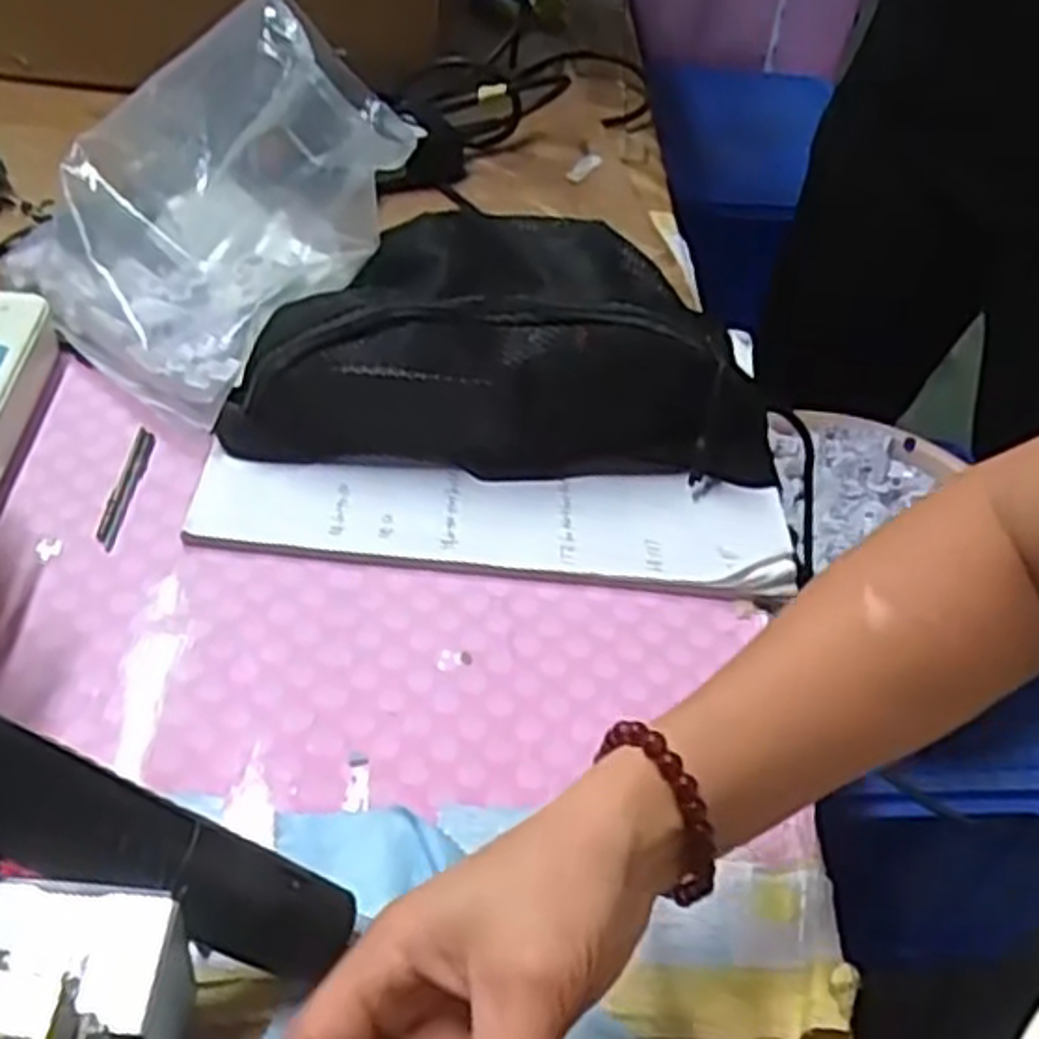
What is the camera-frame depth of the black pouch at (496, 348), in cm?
58.2
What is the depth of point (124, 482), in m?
0.537
